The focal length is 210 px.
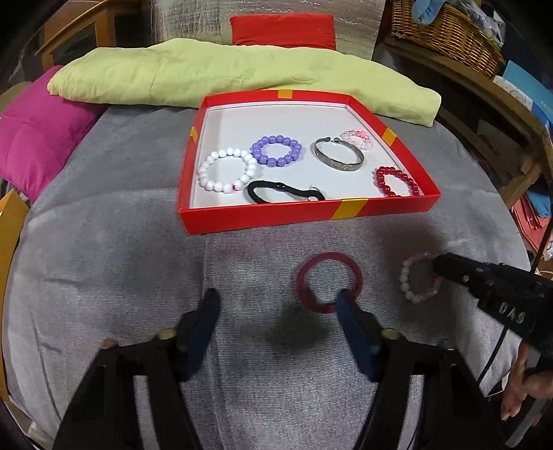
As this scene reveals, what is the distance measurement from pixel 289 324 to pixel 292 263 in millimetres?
47

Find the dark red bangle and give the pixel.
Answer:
(328, 282)

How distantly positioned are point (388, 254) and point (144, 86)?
430mm

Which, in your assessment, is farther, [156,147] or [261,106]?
[261,106]

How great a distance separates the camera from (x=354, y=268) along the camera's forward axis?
160 millimetres

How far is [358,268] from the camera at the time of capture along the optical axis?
6.31 inches

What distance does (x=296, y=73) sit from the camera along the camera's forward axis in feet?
0.99

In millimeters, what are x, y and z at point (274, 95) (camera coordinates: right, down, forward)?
(-3, -244, 306)

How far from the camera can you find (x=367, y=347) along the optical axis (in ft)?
0.23

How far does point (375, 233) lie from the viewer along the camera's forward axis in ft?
0.59

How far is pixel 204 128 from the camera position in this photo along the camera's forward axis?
26.4 cm

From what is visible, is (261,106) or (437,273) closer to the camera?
(437,273)

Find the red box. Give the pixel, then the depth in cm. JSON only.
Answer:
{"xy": [276, 216], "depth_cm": 16.6}

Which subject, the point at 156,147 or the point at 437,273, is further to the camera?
the point at 156,147

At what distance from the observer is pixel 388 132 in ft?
0.82

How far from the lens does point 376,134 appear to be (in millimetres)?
276

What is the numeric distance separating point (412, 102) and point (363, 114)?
178 millimetres

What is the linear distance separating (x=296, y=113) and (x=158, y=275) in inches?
11.85

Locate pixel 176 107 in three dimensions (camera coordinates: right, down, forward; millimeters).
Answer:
(-185, -242, 309)

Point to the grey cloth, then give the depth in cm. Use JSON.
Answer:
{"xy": [103, 249], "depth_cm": 15.4}
